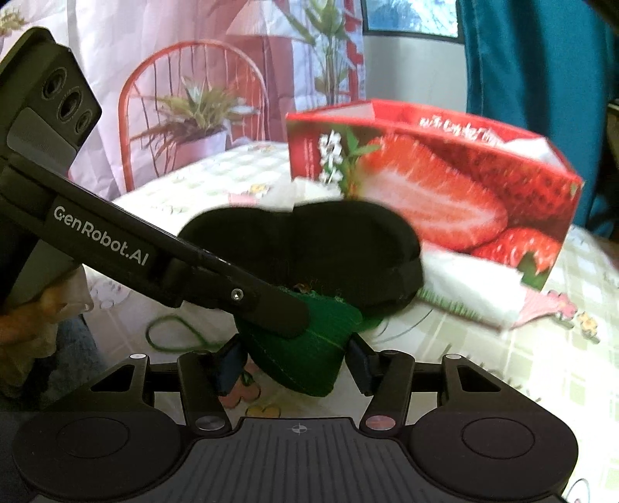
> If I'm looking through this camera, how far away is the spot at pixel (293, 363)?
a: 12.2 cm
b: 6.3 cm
a
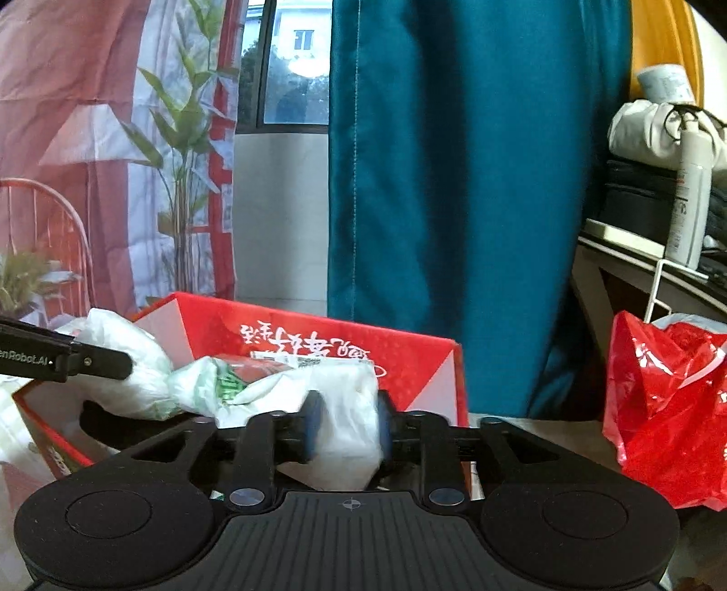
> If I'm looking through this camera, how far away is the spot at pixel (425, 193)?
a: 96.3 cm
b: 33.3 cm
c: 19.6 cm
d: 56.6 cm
b
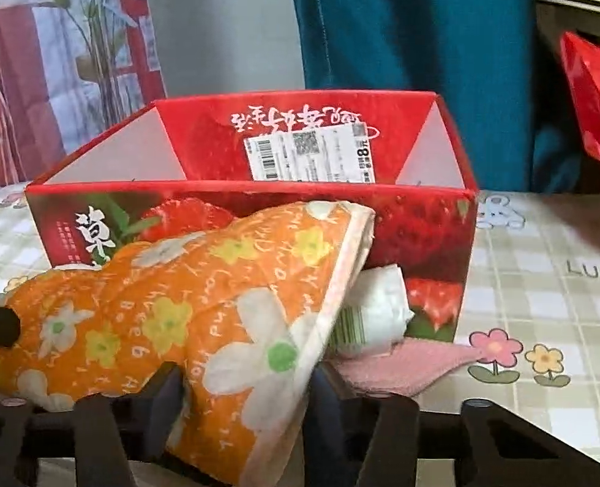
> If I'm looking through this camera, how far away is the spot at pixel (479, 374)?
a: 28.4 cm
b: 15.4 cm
a
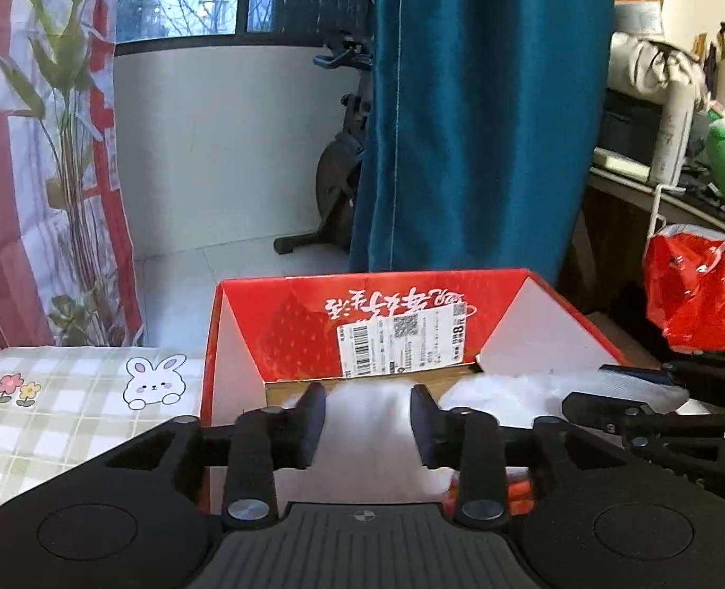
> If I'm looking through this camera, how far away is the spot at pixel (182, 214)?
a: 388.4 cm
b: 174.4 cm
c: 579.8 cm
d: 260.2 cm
b
